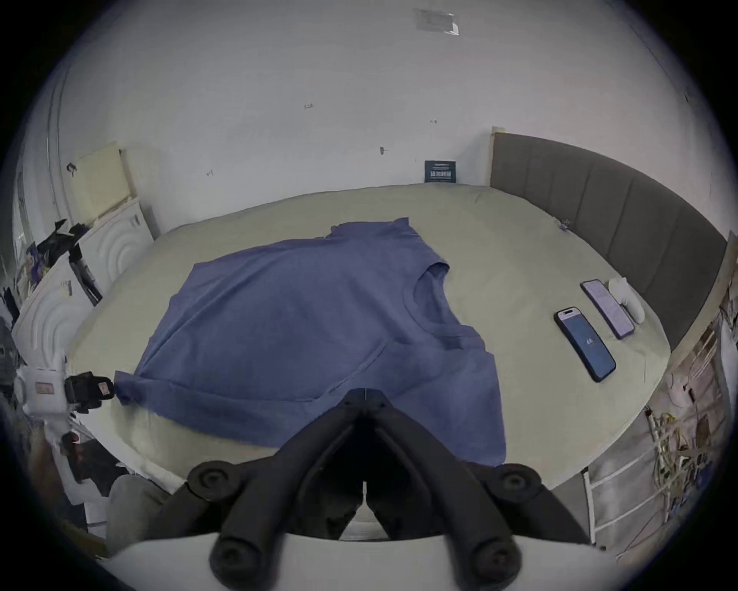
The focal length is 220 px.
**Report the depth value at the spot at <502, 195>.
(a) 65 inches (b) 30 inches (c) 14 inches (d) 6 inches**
b

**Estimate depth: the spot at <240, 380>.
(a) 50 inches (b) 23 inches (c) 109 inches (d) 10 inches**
d

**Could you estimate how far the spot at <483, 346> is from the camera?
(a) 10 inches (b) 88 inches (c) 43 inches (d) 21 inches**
a

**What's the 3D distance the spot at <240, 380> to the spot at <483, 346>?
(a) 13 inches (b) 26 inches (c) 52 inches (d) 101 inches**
a

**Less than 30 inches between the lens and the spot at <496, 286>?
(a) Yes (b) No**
a

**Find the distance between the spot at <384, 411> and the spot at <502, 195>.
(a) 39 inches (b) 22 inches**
a

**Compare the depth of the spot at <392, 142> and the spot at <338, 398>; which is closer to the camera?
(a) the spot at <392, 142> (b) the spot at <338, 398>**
b

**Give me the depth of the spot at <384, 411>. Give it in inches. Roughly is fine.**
3 inches

